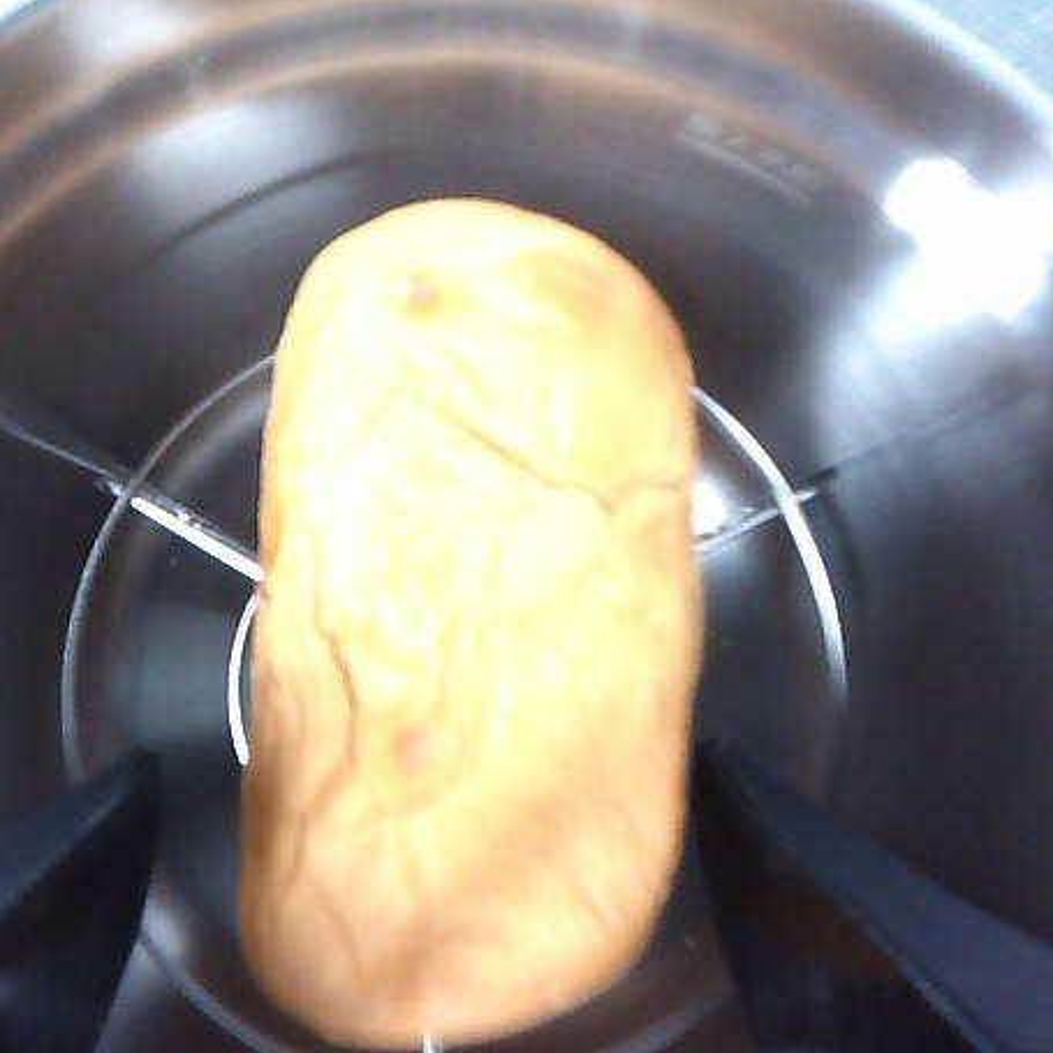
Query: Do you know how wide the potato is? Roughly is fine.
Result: 4cm
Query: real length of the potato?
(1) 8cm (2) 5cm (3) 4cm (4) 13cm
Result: (1) 8cm
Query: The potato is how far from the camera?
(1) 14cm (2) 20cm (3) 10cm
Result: (3) 10cm
